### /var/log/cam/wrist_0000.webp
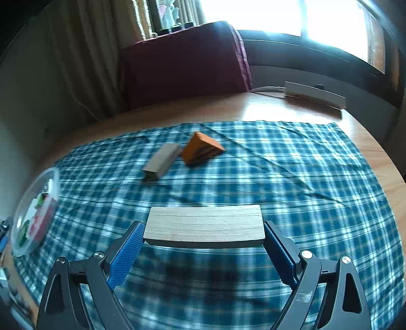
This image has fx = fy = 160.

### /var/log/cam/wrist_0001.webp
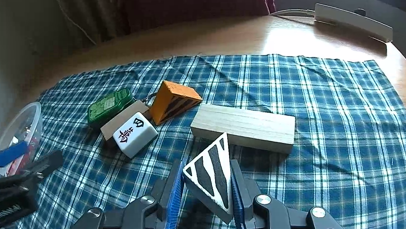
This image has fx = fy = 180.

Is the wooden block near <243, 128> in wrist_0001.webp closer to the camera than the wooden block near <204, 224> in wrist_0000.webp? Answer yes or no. no
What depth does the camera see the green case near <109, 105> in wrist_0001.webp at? 7.9 inches
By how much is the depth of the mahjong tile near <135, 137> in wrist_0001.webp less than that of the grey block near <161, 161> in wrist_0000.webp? 1.4 inches
